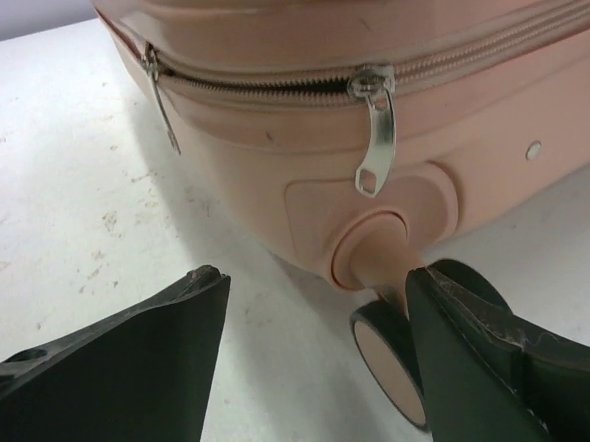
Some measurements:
Q: Treating the image as a 2D array with row 0 at the bottom, is the wheel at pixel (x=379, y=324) in a higher-numbered row than the zip at pixel (x=335, y=87)? Format: JSON
A: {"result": "no"}
Q: If y coordinates were measured upward from the bottom edge of the photo, which of the wheel or the zip at pixel (x=335, y=87) would have the smaller y? Format: JSON
A: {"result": "the wheel"}
